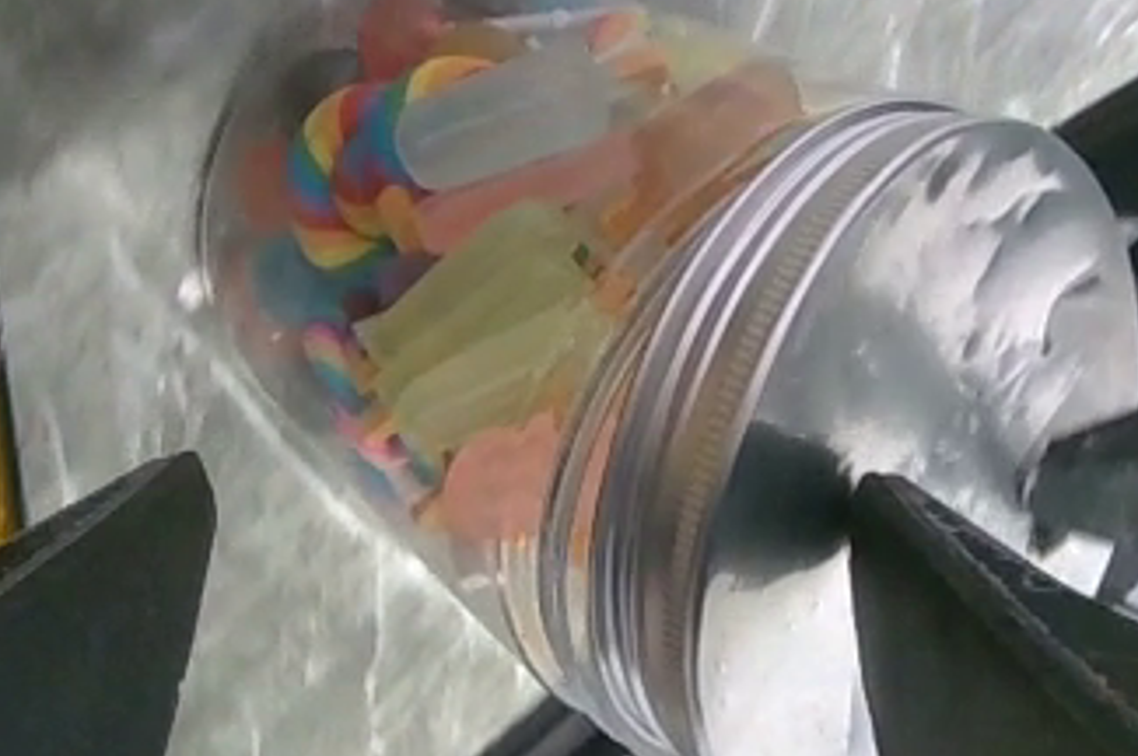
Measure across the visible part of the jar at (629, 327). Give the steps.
Physical size: about 7.1 cm
Edges: (457, 592), (793, 76)
Size in the image = sqrt((793 - 457)^2 + (592 - 76)^2) = 616 px
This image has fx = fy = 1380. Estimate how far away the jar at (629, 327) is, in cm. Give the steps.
Distance = focal length * physical size / size in the image = 1380 * 7.1 / 616 = 15.9 cm
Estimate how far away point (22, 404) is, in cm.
20.1
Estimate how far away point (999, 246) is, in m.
0.149
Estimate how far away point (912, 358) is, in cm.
14.3
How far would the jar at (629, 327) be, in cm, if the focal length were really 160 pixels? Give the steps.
Distance = focal length * physical size / size in the image = 160 * 7.1 / 616 = 1.8 cm
